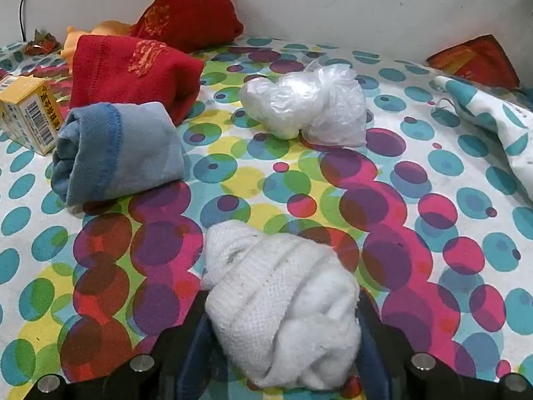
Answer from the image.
Q1. narrower than 1 in, the balled white sock?
Options: No | Yes
A1. No

Q2. Which sits in front relative to the camera, the plastic bag or the balled white sock?
Options: the plastic bag | the balled white sock
A2. the balled white sock

